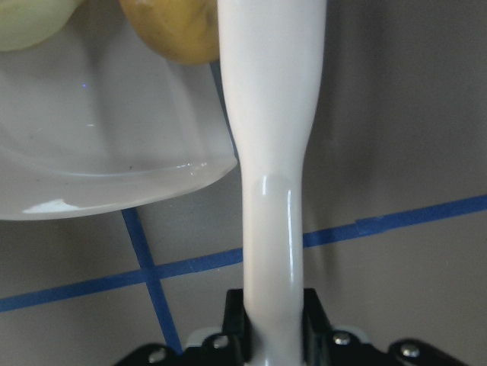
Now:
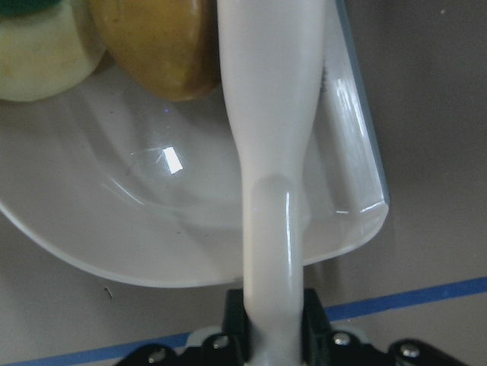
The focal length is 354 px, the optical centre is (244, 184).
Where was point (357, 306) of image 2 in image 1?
[224, 257]
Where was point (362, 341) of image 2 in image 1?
on the gripper
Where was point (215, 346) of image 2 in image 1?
on the gripper
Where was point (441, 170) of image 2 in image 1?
hidden
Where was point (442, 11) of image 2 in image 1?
out of view
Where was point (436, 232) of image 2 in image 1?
hidden
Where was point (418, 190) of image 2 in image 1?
hidden
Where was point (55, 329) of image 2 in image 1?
out of view
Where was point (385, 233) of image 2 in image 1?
hidden
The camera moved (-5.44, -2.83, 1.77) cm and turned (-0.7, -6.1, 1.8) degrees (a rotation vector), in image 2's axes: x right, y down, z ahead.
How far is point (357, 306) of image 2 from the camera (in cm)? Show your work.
Same point in image 1: (224, 257)
Lens distortion: small
With the camera's turn undone = (224, 257) rotated by (0.7, 6.1, -1.8) degrees = (264, 252)
Shift in x = 264 - 357 = -93 px
Pixels from centre = 264 - 244 = 20 px
Depth = (focal length * move right - pixels from centre * move ahead) / shift = (354 * (-5.44) - 20 * 1.77) / (-93) = (-1925.76 - 35.4) / (-93) = -1961.16 / (-93) = 21.1 cm
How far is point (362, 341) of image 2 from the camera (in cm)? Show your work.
Same point in image 1: it moves with the camera, so can't triangulate
Depth by eye ~ 11.3 cm
